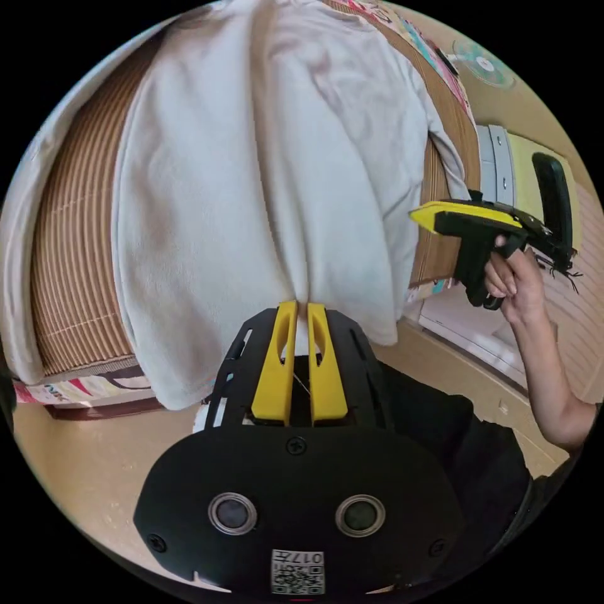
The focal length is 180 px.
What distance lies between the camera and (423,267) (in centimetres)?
29.4

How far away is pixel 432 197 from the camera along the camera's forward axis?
229 millimetres
